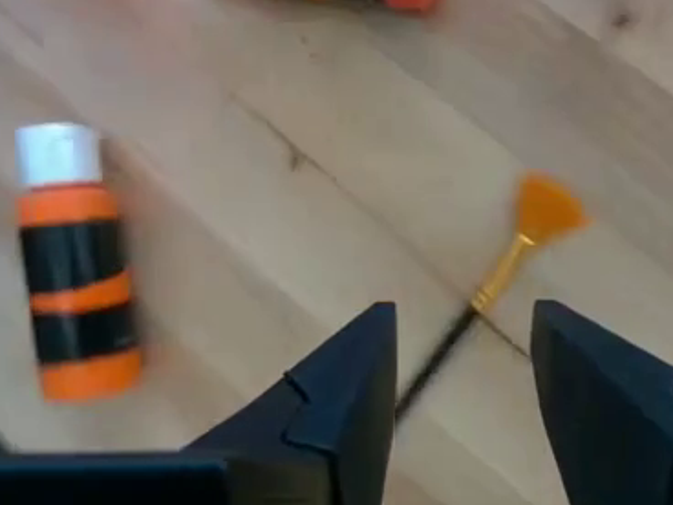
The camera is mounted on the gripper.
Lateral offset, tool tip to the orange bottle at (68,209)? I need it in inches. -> Left 5 in
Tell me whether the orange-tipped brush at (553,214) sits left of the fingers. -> No
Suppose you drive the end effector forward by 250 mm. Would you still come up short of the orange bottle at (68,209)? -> No
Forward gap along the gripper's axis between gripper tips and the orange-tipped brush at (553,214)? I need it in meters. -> About 0.09 m
